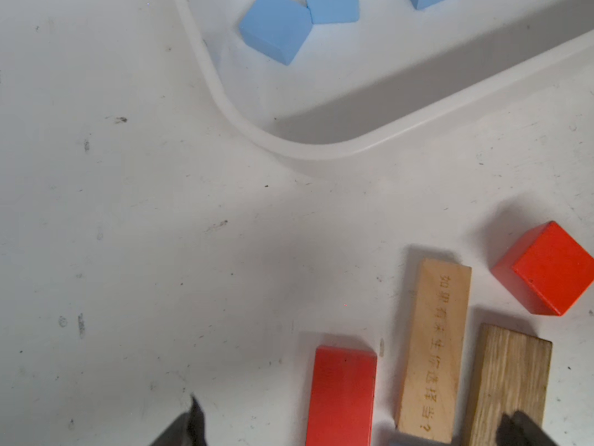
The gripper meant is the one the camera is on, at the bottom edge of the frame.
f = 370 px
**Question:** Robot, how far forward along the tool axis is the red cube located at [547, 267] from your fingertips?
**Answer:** about 75mm

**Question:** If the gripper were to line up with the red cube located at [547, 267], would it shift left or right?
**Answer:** right

